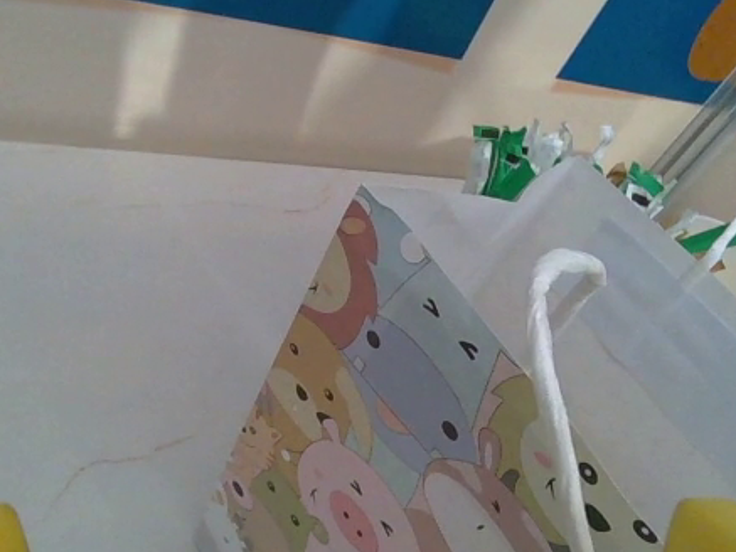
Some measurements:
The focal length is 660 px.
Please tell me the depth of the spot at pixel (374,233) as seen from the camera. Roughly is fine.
It's 201 millimeters away.
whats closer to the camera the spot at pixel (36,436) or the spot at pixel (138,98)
The spot at pixel (36,436) is nearer the lens.
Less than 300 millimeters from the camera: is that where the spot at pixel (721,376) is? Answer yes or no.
yes
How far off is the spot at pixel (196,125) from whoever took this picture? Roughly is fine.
I'd estimate 594 millimeters.
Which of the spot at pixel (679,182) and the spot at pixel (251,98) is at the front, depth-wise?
The spot at pixel (251,98) is the nearer one.
